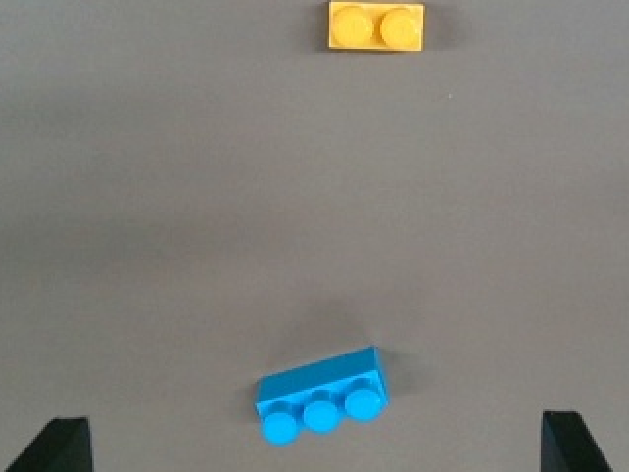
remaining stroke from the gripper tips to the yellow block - 13.4 in
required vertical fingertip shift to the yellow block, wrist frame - 4.2 in up
